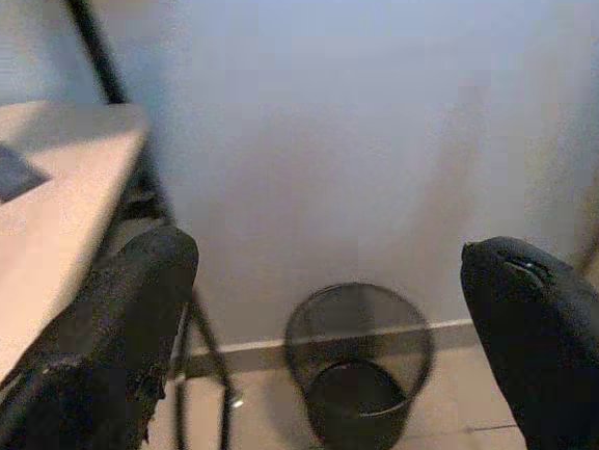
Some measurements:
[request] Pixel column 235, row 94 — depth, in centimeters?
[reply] Roughly 55.2 cm
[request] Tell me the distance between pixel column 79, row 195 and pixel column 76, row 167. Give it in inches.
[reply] Roughly 2.0 in
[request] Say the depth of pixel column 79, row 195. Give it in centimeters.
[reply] Roughly 38.7 cm
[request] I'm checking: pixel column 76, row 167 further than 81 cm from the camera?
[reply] Nope
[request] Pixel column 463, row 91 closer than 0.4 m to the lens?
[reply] Nope
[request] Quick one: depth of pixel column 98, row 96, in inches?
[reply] Roughly 20.3 in
